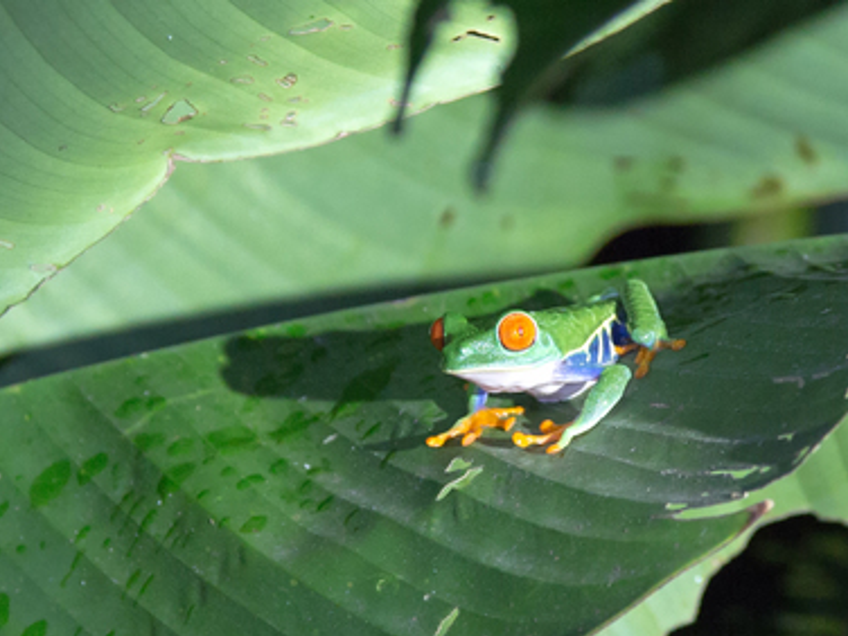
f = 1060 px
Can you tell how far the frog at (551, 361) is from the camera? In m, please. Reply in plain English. The range from the camera to the frog at (551, 361) is 0.204 metres.
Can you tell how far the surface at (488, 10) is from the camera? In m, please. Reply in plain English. The range from the camera to the surface at (488, 10) is 0.172 metres.
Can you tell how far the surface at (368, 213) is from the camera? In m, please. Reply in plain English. The range from the camera to the surface at (368, 213) is 0.234 metres.
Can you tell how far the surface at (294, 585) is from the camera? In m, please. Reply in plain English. The range from the camera to the surface at (294, 585) is 0.151 metres.
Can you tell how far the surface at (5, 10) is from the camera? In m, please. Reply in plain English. The range from the camera to the surface at (5, 10) is 0.152 metres.
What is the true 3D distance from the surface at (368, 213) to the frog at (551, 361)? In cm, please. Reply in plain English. The actual distance between the surface at (368, 213) and the frog at (551, 361) is close to 5.9 centimetres.
